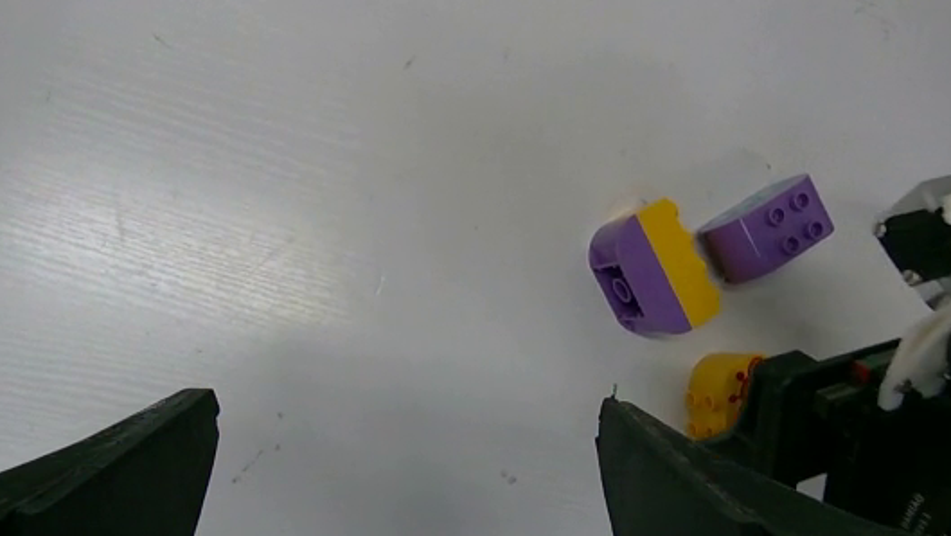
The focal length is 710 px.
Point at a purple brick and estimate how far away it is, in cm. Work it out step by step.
Position in the image: (624, 263)
Endpoints: (605, 225), (658, 331)
Size in the image = √((658 − 605)² + (331 − 225)²) = 119 px
True size ≈ 5.9 cm
Distance = focal length × true size / size in the image = 710 × 5.9 / 119 = 35.2 cm
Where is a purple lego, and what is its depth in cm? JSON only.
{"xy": [757, 236], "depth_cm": 34.4}
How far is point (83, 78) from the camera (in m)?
0.32
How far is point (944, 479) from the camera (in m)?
0.23
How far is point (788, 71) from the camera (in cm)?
38.9
